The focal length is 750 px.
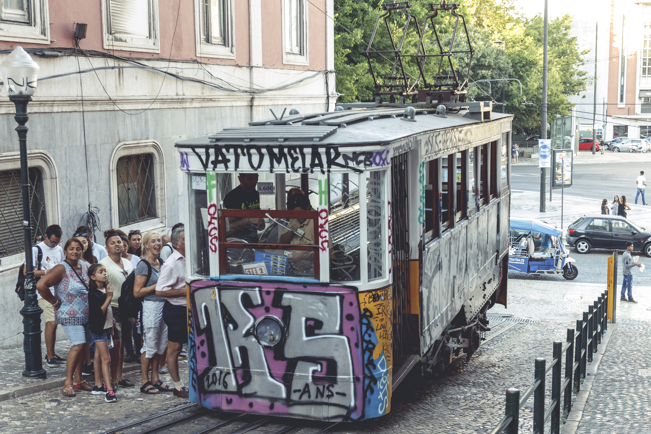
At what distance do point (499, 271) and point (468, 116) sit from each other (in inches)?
128

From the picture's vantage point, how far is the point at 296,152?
19.8 feet

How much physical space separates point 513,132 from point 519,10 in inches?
389

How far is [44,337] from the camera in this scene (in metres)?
9.75

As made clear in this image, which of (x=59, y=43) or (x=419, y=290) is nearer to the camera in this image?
(x=419, y=290)

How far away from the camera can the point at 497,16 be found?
59.3 m

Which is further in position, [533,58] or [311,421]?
[533,58]

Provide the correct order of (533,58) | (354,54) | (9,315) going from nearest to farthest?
(9,315) → (354,54) → (533,58)

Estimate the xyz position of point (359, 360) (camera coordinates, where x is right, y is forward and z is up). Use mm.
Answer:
(279, 6098, -1169)

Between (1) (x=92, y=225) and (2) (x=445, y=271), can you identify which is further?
(1) (x=92, y=225)

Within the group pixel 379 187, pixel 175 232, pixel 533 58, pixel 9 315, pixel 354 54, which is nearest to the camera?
pixel 379 187

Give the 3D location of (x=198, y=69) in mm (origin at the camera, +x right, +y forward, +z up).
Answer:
(-2468, 14523, 2870)

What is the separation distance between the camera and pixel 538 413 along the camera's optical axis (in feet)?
18.9

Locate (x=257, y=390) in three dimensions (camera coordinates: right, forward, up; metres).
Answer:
(-0.58, 6.38, -1.48)

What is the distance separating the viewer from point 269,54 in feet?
57.1

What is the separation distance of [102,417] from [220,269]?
1.79m

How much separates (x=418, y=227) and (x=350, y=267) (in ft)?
3.31

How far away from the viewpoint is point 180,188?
14305 millimetres

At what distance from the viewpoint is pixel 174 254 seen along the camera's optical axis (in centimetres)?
707

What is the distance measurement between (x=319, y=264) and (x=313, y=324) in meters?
0.51

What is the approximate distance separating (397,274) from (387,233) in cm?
55

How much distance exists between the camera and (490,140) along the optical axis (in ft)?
33.8

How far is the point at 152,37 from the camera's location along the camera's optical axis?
13.2 meters
